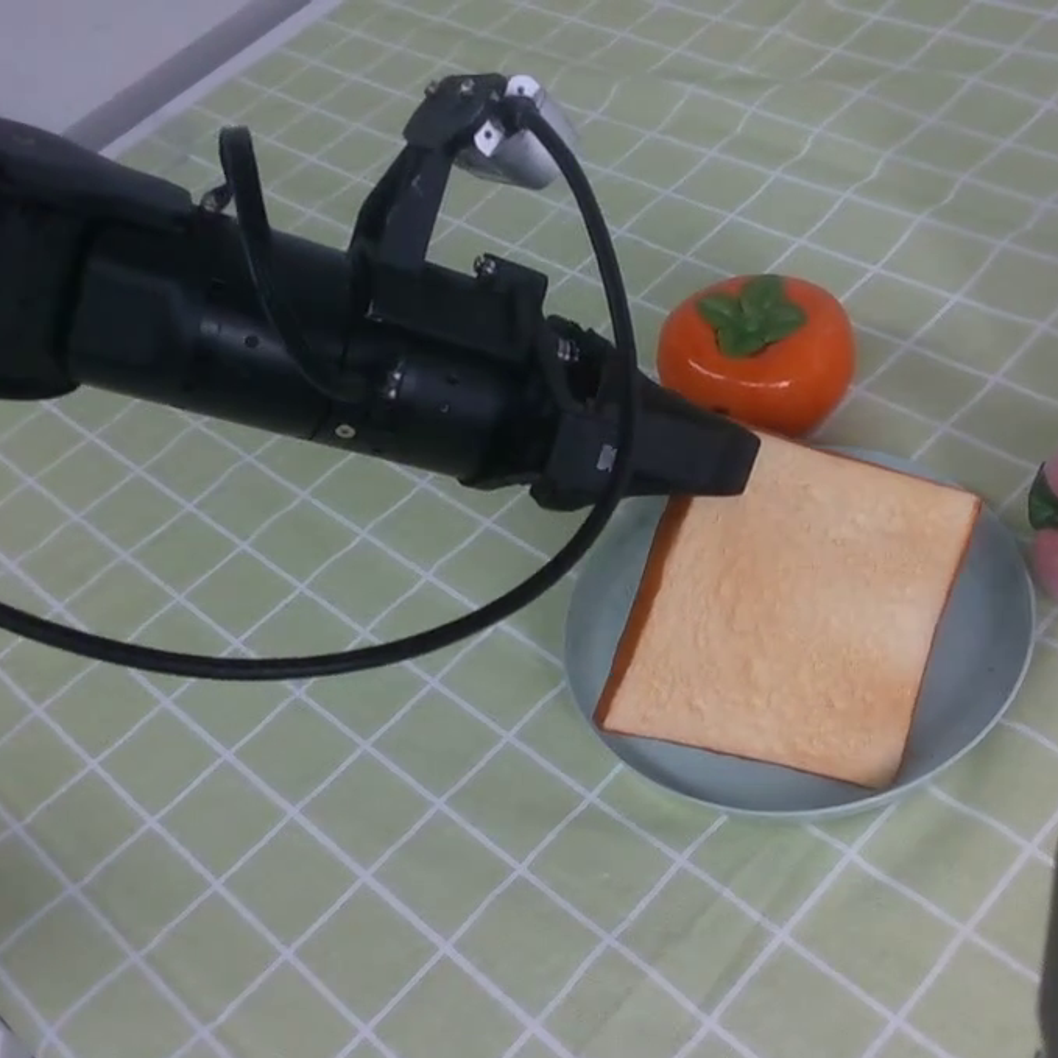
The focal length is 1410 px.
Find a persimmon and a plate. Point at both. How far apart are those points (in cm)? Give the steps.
Persimmon: pixel (758, 348), depth ≈ 61.8 cm
Plate: pixel (979, 656), depth ≈ 54.7 cm
Difference in the image plane ≈ 15.2 cm
Depth difference = 61.8 − 54.7 = 7.1 cm
Total distance = √(difference in the image plane² + depth difference²) = √(15.2² + 7.1²) = 16.8 cm
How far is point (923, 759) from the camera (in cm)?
52.1
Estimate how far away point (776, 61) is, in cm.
88.8
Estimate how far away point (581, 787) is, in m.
0.56
